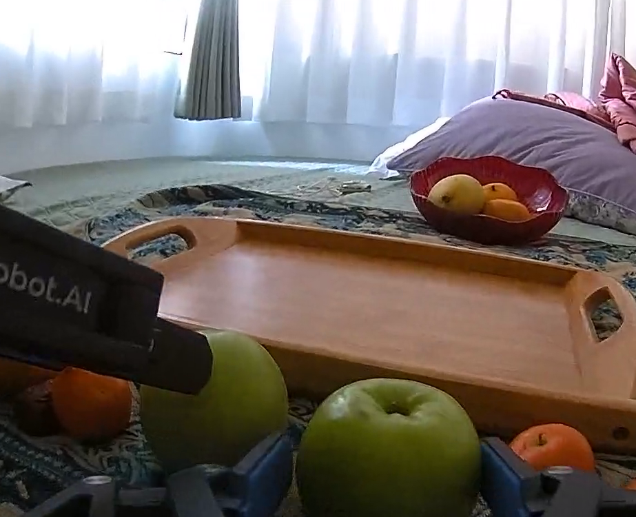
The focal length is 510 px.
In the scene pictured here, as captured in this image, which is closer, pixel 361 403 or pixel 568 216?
pixel 361 403

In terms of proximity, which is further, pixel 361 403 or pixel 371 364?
pixel 371 364

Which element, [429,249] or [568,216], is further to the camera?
[568,216]

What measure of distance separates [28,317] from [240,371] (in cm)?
10.7

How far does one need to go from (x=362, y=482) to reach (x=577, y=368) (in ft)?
0.647

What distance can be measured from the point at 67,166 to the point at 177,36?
0.740m

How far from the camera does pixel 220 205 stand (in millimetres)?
712

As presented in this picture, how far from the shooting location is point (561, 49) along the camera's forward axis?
150.7 centimetres

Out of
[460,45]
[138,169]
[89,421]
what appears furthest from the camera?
[460,45]

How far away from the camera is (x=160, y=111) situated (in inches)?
70.56

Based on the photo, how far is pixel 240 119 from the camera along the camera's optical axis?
1.999m

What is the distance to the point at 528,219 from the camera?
0.631 metres

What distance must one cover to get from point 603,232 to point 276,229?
62.6cm

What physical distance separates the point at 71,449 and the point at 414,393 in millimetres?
144

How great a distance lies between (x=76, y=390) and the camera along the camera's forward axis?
0.189 metres

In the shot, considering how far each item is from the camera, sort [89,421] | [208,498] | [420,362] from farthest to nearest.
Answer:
1. [420,362]
2. [89,421]
3. [208,498]

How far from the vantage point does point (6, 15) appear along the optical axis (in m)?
1.064

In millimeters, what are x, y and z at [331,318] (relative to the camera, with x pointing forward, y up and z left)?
(320, -37, -8)

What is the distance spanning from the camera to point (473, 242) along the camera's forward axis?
0.613 m

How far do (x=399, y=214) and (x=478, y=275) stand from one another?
0.285 metres

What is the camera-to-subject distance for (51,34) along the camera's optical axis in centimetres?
123.5

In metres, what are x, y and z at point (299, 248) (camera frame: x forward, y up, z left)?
(0.480, 0.009, 0.017)

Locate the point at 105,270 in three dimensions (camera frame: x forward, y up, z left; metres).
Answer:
(0.083, -0.001, 0.037)
